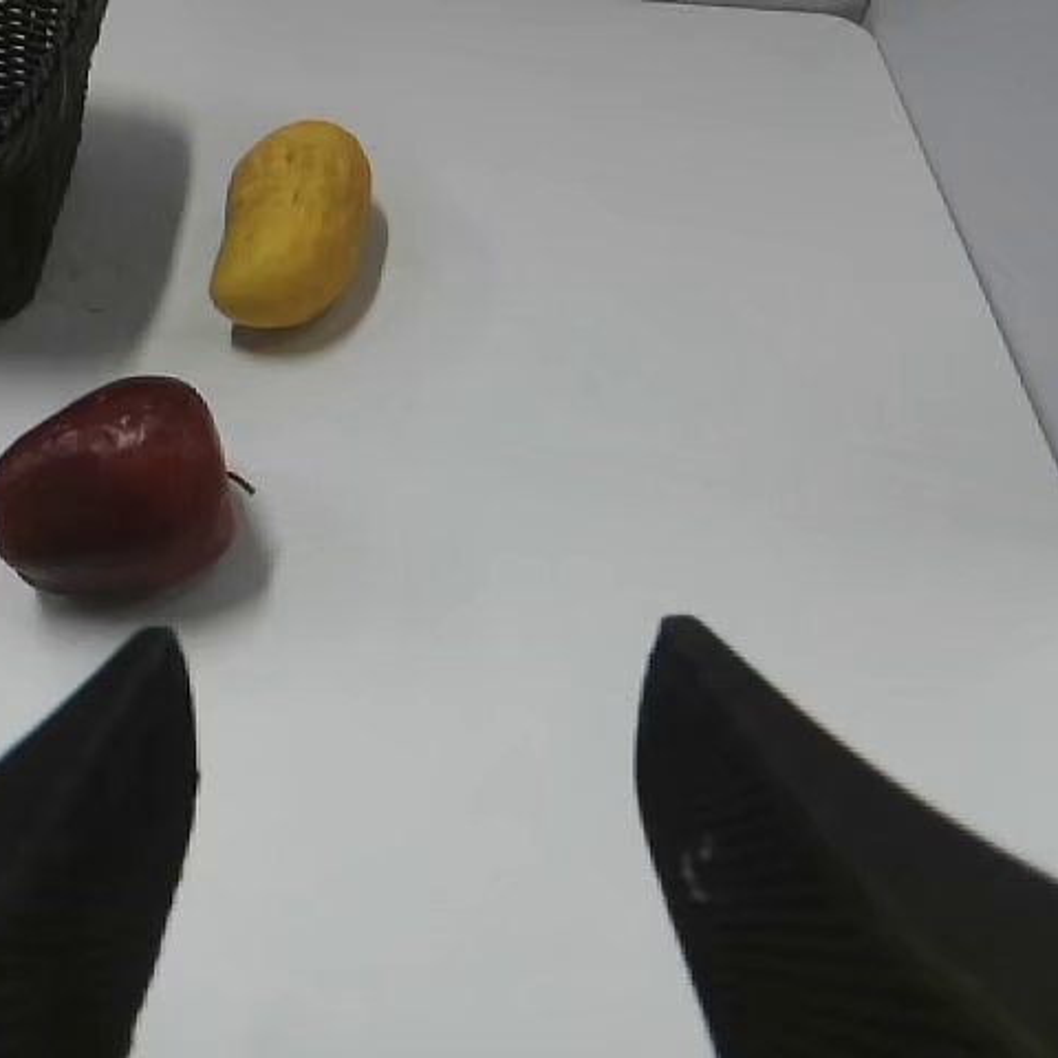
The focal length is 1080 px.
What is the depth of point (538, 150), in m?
0.561
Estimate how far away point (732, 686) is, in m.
0.101
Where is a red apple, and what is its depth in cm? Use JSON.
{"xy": [115, 488], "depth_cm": 33.8}
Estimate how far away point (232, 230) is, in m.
0.454
